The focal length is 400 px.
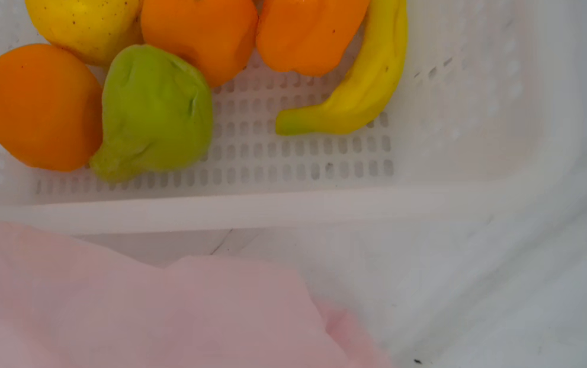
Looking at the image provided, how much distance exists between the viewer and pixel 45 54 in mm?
231

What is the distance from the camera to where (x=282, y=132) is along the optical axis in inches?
10.40

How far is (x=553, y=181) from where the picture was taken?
0.169m

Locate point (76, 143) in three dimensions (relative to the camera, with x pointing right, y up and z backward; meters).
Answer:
(-0.135, 0.023, -0.236)

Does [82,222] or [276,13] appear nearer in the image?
[82,222]

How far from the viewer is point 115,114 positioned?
0.212m

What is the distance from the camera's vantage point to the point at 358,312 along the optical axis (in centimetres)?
25.1

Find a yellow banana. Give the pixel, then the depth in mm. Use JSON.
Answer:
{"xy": [375, 43], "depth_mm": 256}

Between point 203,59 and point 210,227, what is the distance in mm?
120

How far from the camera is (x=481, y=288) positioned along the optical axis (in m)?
0.256

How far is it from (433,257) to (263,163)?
12.3 centimetres

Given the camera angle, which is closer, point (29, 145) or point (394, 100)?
point (29, 145)

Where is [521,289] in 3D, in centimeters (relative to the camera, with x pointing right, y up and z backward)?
(13.8, -6.2, -25.7)

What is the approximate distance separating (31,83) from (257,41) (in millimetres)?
136

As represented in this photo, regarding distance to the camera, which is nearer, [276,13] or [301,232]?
[276,13]

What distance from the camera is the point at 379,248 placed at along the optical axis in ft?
0.862

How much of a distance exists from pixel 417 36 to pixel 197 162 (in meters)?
0.158

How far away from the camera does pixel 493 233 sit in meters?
0.267

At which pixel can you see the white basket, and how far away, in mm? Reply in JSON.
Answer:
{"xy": [246, 211], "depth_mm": 165}
